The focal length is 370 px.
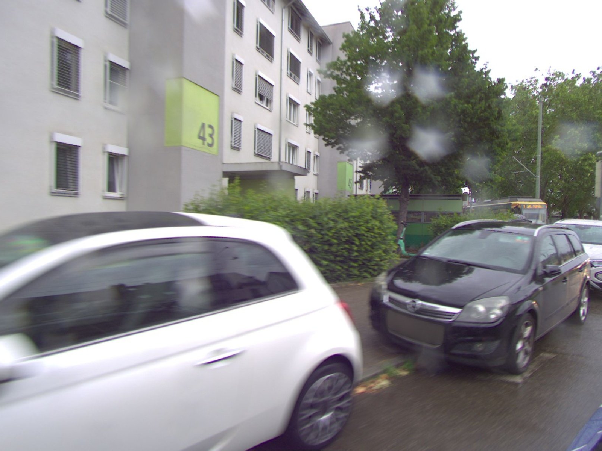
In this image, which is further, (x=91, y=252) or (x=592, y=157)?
(x=592, y=157)

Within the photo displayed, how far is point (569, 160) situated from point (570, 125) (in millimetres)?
8220

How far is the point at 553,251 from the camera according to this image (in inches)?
189

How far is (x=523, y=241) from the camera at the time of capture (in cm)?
470

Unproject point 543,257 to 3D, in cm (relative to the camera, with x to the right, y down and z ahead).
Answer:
(284, 36, 429)

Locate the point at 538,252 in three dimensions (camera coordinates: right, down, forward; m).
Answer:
(2.77, 0.30, 4.27)

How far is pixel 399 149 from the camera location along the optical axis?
13481 mm

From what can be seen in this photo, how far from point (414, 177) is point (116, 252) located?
1308cm

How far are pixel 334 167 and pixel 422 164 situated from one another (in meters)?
14.0

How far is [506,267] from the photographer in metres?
4.13

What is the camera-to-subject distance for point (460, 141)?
12.1 m

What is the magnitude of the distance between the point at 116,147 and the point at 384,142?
28.4 feet

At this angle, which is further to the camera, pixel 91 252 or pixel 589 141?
pixel 589 141

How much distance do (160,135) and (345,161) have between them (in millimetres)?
16923

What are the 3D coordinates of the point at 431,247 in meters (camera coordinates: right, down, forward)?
(1.83, 0.29, 5.19)

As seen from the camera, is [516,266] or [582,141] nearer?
[516,266]

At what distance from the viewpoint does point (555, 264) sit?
4295 millimetres

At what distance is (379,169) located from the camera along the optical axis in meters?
13.1

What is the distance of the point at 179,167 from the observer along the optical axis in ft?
37.3

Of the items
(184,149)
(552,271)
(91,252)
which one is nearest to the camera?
(91,252)

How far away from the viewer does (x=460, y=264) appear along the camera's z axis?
171 inches

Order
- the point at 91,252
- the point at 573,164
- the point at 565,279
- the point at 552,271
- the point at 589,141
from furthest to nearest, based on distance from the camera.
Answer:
the point at 589,141, the point at 573,164, the point at 565,279, the point at 552,271, the point at 91,252

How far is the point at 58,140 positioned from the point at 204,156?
157 inches
